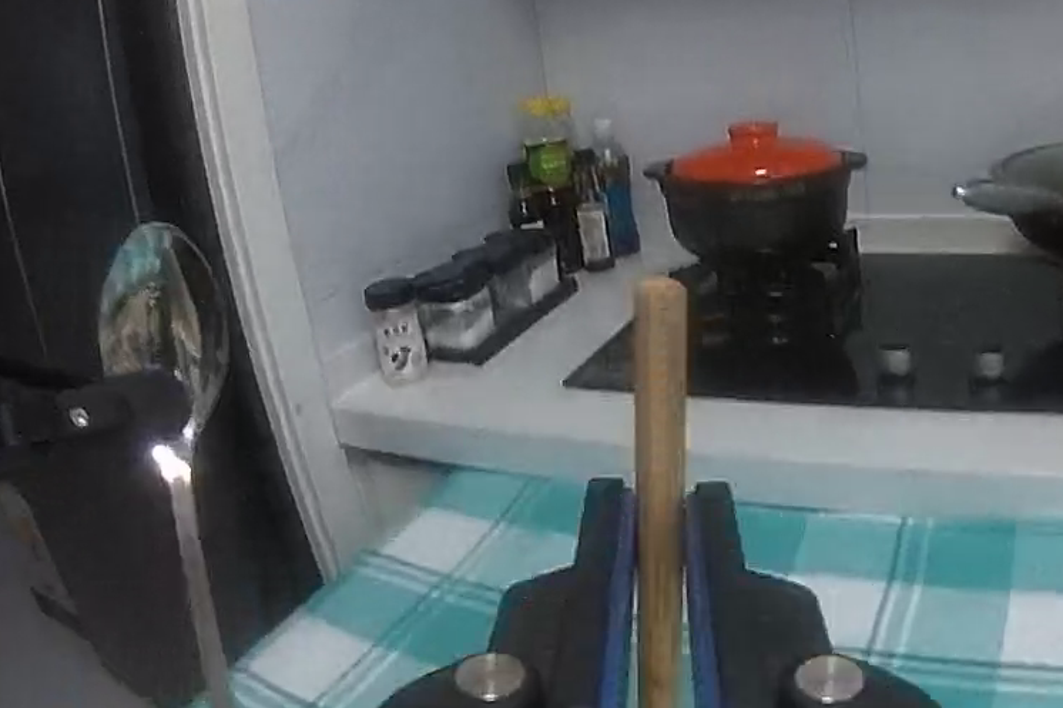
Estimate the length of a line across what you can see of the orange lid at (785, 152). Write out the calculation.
True size ≈ 17.2 cm
Edges: (687, 152), (842, 152)
Apparent size = 842 - 687 = 155 px
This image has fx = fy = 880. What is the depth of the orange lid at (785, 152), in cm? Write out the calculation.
Distance from the camera = focal length × true size / apparent size = 880 × 17.2 / 155 = 97.7 cm
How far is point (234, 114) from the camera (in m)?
0.773
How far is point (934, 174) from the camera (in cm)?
115.0
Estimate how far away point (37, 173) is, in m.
0.964
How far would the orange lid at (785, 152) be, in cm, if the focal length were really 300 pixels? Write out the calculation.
Distance from the camera = focal length × true size / apparent size = 300 × 17.2 / 155 = 33.3 cm
